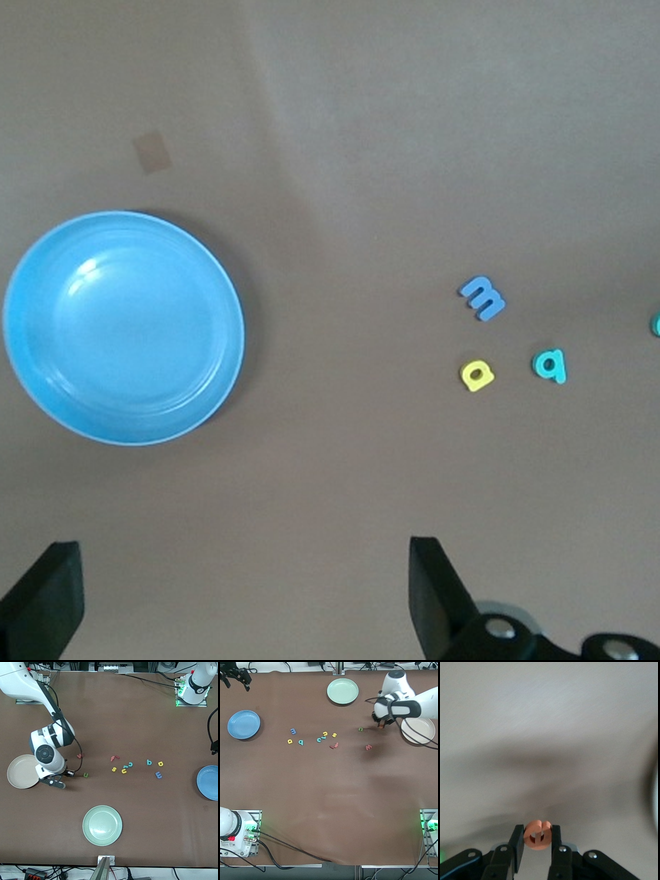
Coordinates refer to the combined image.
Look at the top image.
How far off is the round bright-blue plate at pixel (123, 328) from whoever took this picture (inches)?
18.1 inches
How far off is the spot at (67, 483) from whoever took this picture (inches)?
19.4 inches
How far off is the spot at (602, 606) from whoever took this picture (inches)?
22.5 inches
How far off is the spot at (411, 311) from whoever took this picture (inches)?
19.0 inches
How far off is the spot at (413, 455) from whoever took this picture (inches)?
20.3 inches
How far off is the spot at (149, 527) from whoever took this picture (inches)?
20.1 inches
